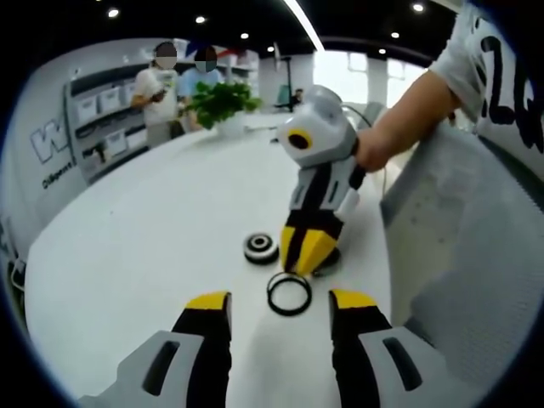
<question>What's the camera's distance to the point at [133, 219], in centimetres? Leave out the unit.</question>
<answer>29.6</answer>
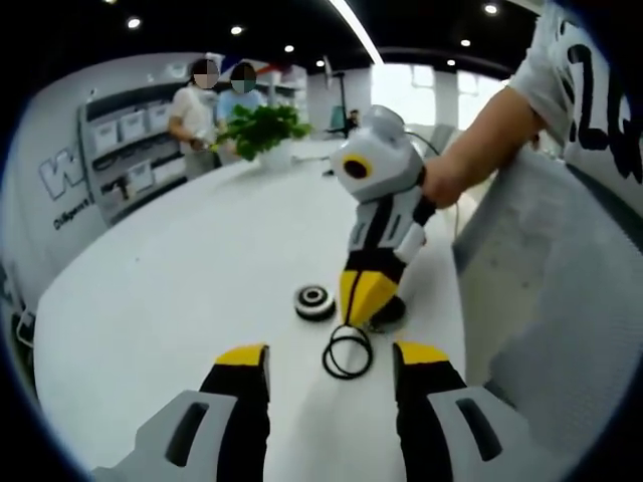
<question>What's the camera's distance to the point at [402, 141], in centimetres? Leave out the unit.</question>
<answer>17.2</answer>
